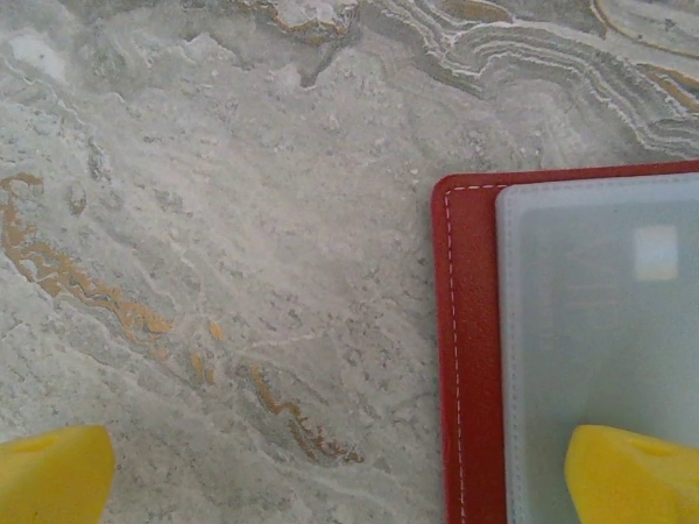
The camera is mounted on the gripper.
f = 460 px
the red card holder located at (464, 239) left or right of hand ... Right.
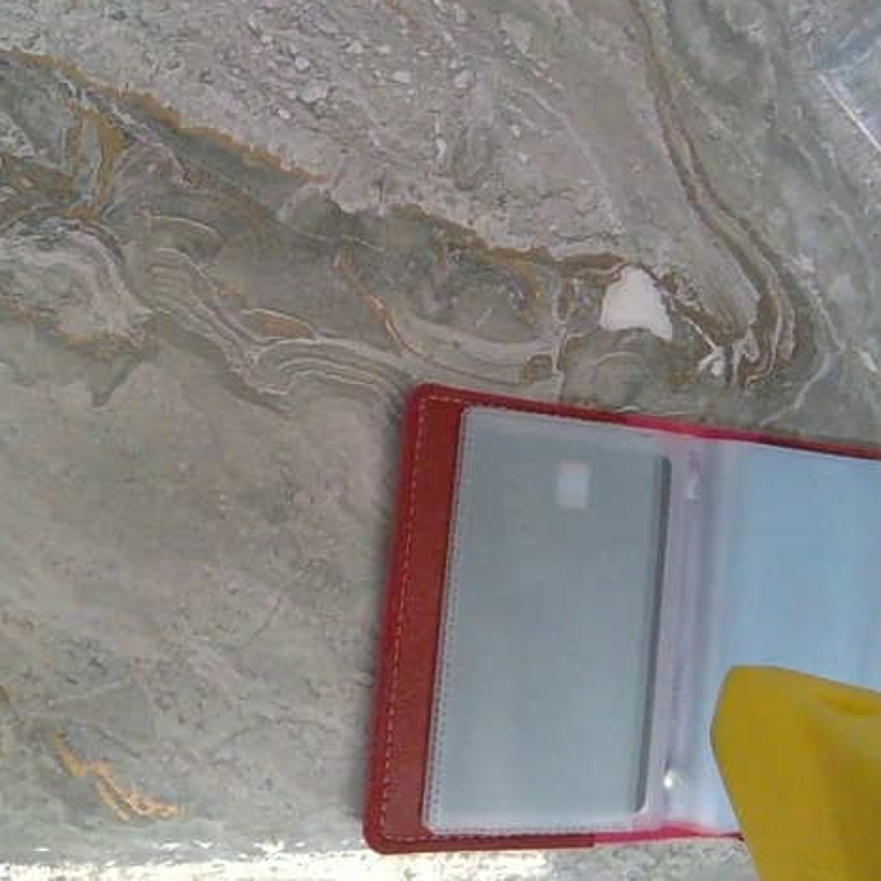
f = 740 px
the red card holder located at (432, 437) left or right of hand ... Right.
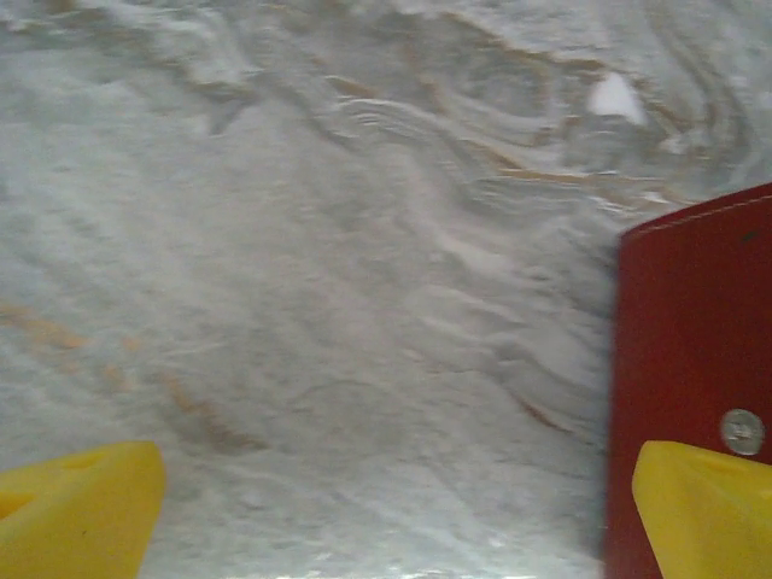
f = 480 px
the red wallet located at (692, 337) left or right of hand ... Right.
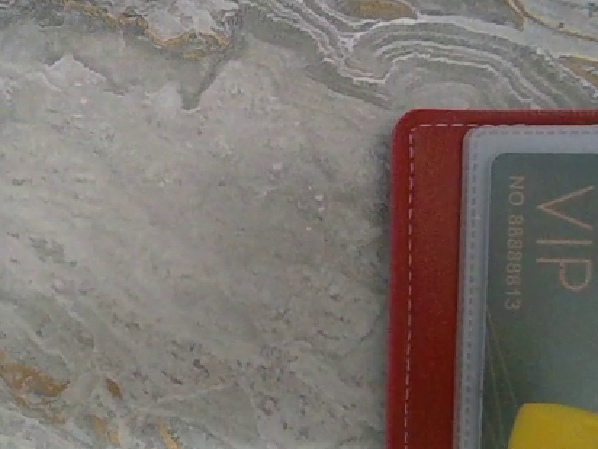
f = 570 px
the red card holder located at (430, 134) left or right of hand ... Right.
